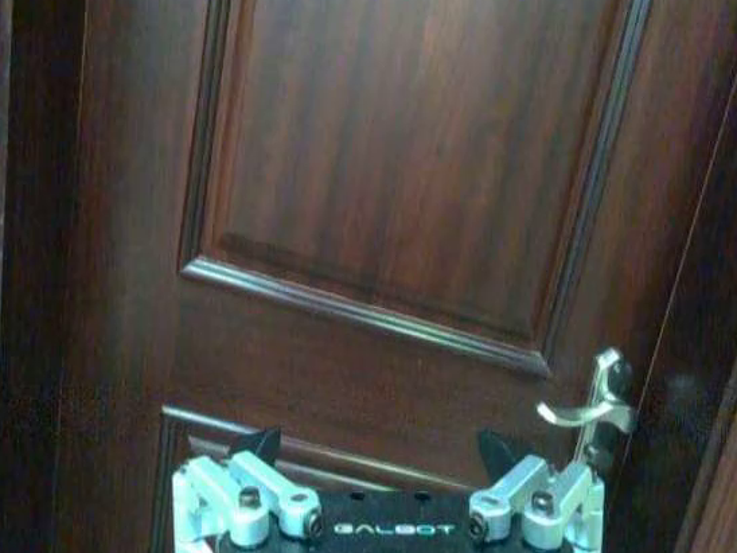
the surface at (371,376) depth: 54.7 cm
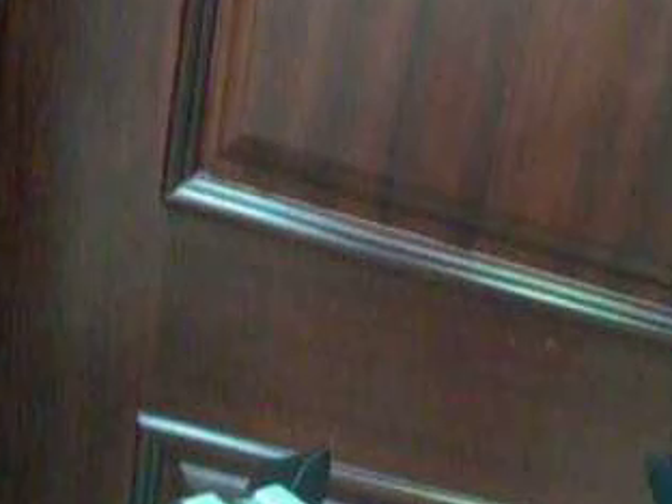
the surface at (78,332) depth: 57.9 cm
